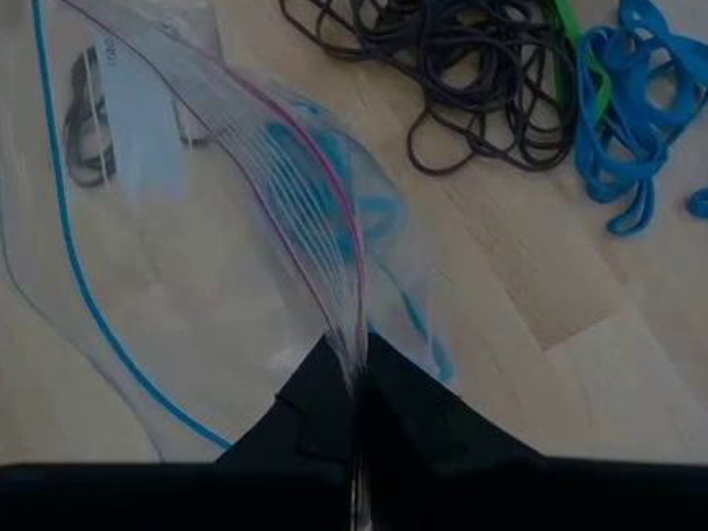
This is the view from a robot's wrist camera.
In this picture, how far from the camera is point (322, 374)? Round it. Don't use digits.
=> Eight centimetres
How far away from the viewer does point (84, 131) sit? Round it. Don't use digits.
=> Twenty-five centimetres
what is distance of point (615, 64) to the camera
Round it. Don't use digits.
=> Twenty-four centimetres
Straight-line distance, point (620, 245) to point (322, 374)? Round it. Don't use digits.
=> Twenty centimetres
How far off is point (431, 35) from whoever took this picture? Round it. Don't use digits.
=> Twenty-five centimetres
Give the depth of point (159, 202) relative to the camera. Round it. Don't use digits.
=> Twenty-four centimetres
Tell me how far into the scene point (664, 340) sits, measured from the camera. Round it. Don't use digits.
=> Twenty-three centimetres
